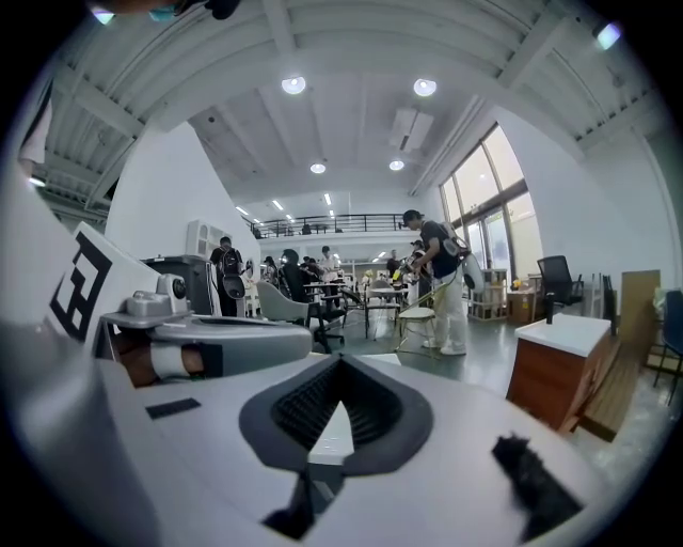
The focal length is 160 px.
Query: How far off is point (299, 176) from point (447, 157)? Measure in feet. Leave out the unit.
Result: 18.8
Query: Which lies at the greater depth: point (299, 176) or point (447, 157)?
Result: point (299, 176)
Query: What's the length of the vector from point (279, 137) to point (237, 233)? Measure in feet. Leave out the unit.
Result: 13.5
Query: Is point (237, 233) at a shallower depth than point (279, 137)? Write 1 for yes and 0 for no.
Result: 1
